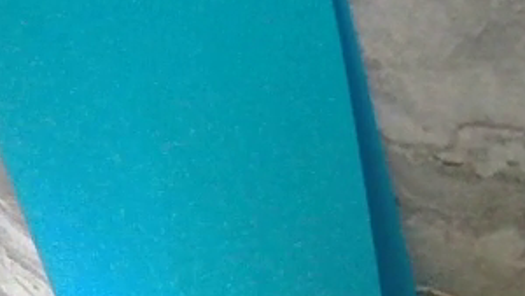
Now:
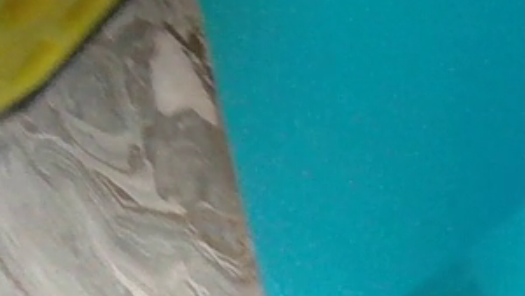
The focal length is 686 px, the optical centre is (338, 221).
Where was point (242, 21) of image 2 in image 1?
out of view
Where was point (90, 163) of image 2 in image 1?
out of view
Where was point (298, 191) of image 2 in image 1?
out of view
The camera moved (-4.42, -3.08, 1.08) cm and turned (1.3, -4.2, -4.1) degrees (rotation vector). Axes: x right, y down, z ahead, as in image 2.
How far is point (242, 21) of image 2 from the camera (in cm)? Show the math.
Same point in image 1: out of view, so can't triangulate
Depth by eye ≈ 11.3 cm
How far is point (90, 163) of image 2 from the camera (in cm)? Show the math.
Same point in image 1: out of view, so can't triangulate
Depth by eye ≈ 18.4 cm
